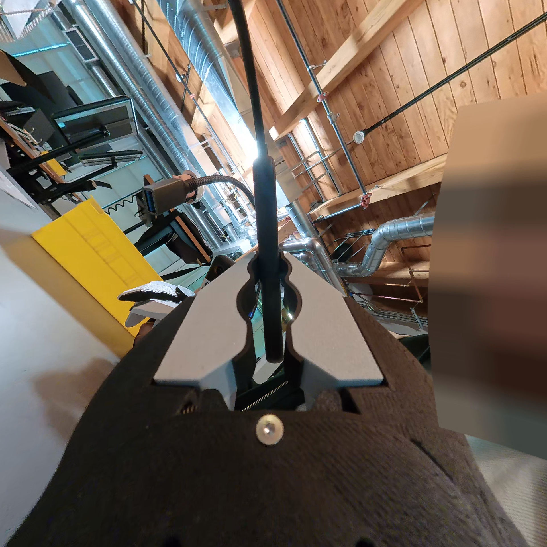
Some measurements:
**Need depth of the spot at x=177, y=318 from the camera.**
Looks like 3.3 inches.

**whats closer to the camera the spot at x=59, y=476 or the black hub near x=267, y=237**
The spot at x=59, y=476, it seems.

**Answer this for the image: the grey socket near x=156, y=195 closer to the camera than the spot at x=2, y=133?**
yes

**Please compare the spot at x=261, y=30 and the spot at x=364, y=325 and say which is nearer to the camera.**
The spot at x=364, y=325, it seems.

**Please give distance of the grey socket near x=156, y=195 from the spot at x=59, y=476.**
approx 4.9 inches

